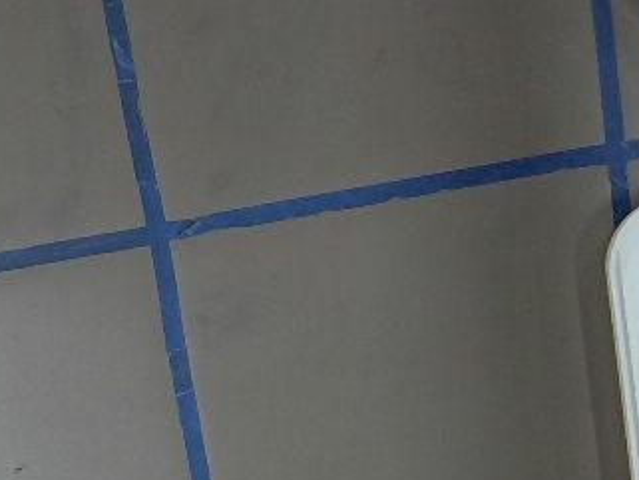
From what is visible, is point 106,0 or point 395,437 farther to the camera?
point 395,437

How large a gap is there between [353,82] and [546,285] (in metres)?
0.146

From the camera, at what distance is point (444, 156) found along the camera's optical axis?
0.485 metres

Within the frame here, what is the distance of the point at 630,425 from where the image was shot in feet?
1.674

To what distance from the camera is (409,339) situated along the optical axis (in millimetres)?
491

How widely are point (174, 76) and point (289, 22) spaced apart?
0.205ft

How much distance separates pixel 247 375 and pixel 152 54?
16.9 cm

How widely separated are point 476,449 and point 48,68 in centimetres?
29.7

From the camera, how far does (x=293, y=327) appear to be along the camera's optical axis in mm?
481

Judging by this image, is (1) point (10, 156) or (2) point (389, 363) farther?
(2) point (389, 363)

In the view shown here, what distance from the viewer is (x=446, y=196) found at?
0.487m

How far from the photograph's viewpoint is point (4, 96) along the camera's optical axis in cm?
44.8

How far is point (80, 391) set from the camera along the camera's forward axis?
466 mm

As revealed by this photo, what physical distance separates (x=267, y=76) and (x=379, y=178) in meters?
0.076

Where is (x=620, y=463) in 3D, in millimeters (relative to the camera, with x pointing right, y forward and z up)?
(161, 515, -121)

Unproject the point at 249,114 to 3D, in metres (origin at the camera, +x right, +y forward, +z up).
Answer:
(-0.035, 0.468, 0.062)

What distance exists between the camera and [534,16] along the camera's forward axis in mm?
486

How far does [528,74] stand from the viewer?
488mm

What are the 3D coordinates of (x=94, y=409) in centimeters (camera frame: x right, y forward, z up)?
(-11.7, 46.8, -8.8)

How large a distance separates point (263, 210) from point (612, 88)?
0.185 m
